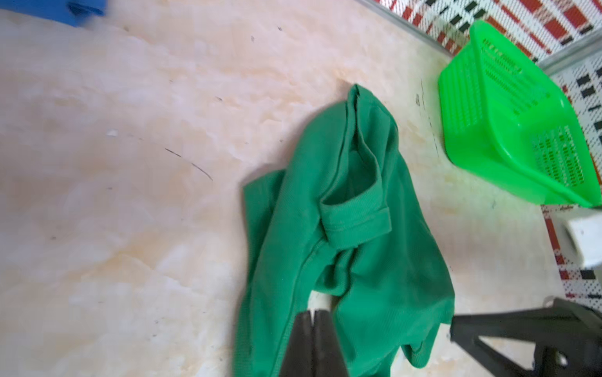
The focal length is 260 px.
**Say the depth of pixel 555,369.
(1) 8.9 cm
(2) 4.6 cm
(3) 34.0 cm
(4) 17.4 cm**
4

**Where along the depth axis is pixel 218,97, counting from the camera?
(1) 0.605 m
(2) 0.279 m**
2

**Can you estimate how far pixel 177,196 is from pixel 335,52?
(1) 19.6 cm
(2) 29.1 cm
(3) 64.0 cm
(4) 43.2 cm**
2

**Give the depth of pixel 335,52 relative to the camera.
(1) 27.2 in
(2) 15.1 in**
2

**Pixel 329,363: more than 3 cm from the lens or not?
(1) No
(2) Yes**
2

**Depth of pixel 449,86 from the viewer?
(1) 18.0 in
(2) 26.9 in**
1

